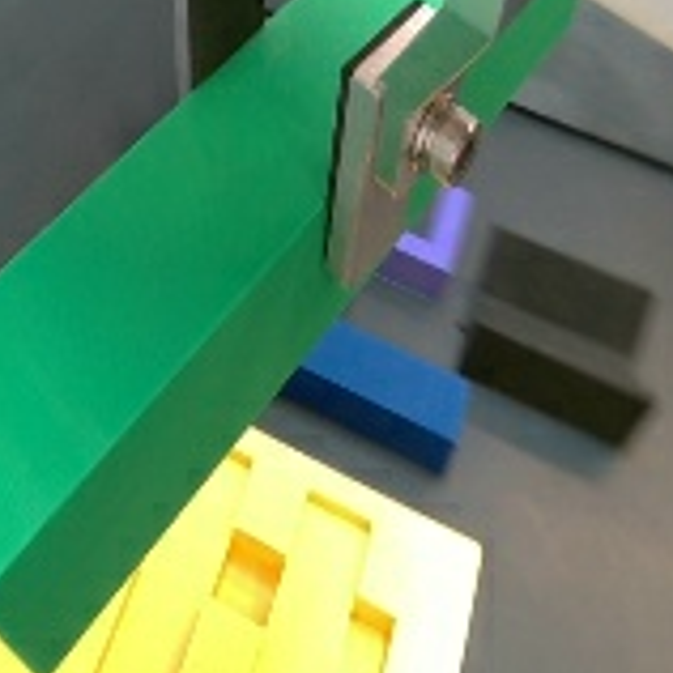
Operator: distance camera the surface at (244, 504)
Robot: The surface at (244, 504) sits about 37.9 centimetres away.
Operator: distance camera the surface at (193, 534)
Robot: The surface at (193, 534) sits about 37.6 centimetres away.
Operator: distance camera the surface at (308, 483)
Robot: The surface at (308, 483) sits about 39.0 centimetres away.
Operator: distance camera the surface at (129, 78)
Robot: The surface at (129, 78) sits about 53.4 centimetres away.
